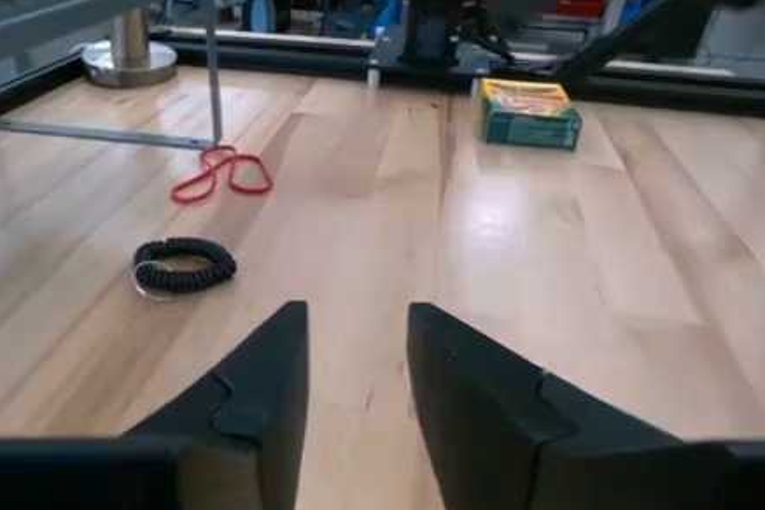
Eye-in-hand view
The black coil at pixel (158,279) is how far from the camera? That's 28.8 cm.
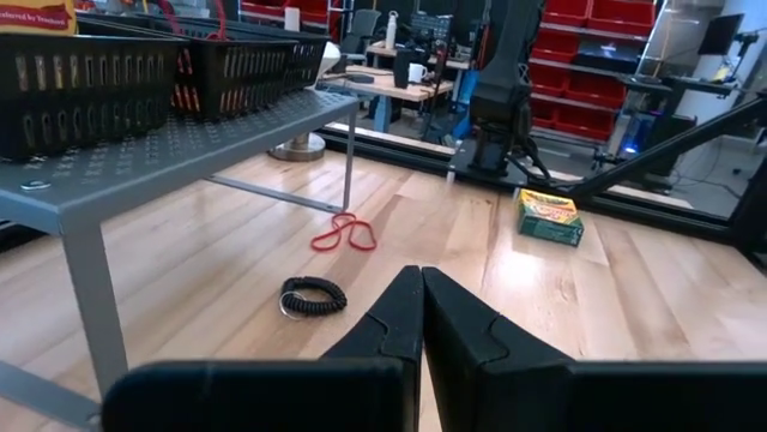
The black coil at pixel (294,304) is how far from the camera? That's 30.5 cm.
